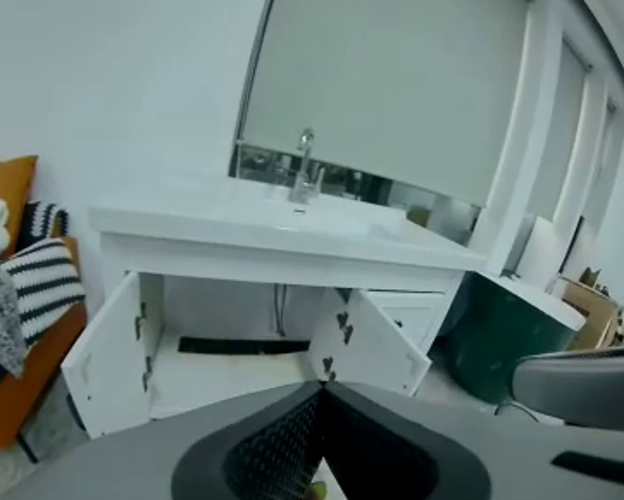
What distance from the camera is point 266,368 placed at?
91.0 cm

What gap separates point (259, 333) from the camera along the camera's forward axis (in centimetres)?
118.8

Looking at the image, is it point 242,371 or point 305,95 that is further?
point 305,95

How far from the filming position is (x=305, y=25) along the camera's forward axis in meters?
0.938

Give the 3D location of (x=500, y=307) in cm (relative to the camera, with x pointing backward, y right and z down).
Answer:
(-102.3, 87.0, 26.7)

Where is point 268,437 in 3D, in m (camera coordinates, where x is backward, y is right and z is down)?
(-0.068, -0.014, 0.057)

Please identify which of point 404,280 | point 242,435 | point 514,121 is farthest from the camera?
point 514,121

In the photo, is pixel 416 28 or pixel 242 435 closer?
pixel 242 435

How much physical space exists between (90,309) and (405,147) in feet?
5.596

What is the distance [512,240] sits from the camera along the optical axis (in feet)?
4.967

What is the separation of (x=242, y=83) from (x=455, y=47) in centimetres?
120.6

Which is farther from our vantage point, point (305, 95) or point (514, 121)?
point (514, 121)

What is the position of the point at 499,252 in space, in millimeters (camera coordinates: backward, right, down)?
(-1510, 1250, 15)

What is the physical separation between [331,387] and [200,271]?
0.507 m

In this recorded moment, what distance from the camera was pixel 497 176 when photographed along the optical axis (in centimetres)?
147.9

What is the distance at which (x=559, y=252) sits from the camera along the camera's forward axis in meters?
1.797

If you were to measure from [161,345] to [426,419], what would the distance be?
1.062 metres

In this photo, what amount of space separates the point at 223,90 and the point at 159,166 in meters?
0.357

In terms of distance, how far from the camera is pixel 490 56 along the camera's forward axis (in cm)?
117.7

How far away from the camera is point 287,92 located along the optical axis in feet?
3.395

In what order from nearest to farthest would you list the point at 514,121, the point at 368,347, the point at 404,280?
the point at 368,347
the point at 404,280
the point at 514,121

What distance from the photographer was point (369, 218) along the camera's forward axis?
1.050 meters

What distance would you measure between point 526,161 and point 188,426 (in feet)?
6.490
